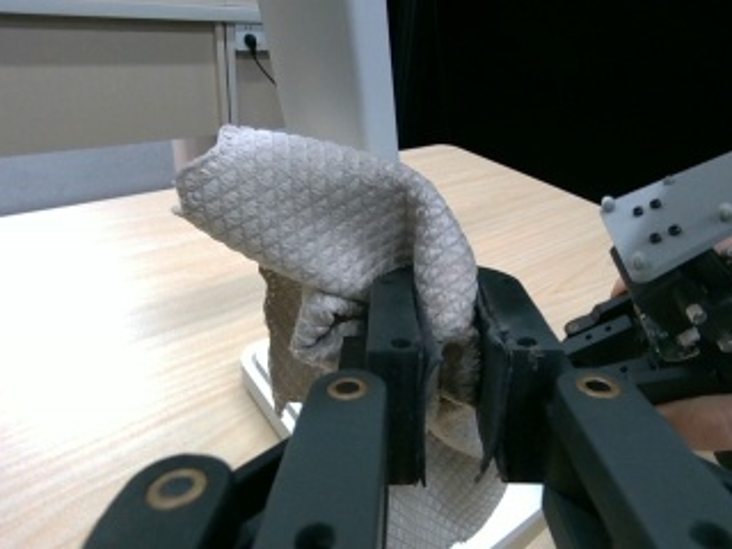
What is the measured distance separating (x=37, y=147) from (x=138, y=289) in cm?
136.0

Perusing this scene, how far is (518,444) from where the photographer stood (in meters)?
0.078

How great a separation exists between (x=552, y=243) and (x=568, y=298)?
103mm

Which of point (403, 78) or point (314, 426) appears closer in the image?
point (314, 426)

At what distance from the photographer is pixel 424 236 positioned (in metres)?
0.093

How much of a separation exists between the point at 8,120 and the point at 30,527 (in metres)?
1.503

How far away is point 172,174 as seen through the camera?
226.7 cm

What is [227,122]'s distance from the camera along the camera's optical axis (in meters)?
1.721

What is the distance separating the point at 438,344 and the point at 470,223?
0.447 m

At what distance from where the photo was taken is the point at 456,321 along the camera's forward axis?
90 mm

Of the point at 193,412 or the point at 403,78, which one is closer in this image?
the point at 193,412

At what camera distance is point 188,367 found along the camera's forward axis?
0.312m

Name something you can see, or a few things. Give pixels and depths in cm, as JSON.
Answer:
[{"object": "cloth", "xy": [341, 207], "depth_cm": 9.6}]

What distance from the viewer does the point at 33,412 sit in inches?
10.86

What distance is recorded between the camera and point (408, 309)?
0.282 ft

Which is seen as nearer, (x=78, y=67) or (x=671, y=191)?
(x=671, y=191)

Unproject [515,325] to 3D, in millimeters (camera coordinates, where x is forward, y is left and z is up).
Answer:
(81, -25, -9)

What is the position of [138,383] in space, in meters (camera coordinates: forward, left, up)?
(0.298, 0.131, -0.063)
